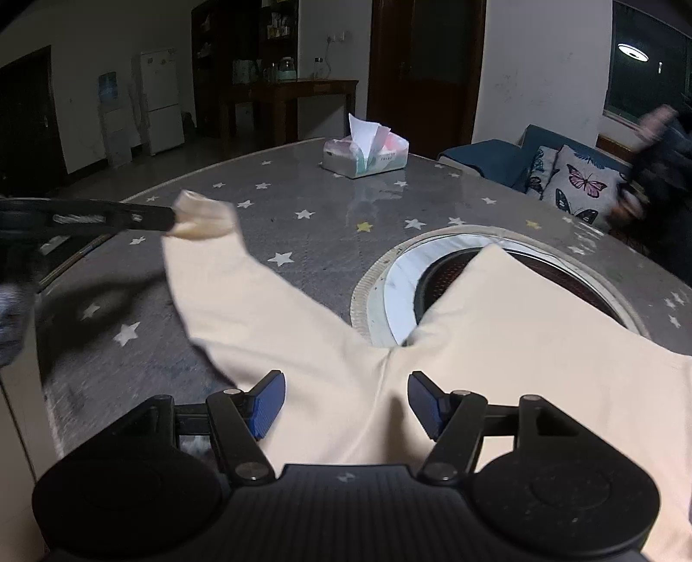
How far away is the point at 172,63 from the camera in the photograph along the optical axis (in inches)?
107.18

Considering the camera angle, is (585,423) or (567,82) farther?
(567,82)

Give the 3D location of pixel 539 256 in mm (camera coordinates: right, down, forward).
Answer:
(232, -52, 335)

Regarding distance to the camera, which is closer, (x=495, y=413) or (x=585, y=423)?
(x=495, y=413)

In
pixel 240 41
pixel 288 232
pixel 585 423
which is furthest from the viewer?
pixel 240 41

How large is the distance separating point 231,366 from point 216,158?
3.264m

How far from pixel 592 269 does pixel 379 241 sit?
10.99 inches

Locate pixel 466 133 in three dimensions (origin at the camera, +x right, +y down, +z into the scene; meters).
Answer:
(0.776, -1.074, 1.776)

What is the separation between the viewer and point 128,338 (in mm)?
216

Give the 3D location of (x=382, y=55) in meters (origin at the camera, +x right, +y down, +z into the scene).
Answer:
(0.265, -1.781, 1.837)

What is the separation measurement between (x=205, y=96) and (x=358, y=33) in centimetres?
251.6

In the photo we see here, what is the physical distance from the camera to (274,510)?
4.5 cm

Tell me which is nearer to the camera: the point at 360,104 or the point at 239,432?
the point at 239,432

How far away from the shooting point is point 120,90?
8.635 ft

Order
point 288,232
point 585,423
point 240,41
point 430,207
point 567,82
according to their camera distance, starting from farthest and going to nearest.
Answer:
point 240,41, point 567,82, point 430,207, point 288,232, point 585,423

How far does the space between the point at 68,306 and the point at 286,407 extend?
0.263 meters

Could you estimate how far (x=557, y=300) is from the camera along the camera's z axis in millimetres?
264

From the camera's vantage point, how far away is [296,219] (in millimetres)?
367

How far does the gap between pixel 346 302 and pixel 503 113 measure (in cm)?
195.3

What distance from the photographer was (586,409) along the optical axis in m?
0.174

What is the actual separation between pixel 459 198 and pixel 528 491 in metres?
0.459

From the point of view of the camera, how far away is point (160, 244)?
32.5cm

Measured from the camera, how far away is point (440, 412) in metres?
0.098
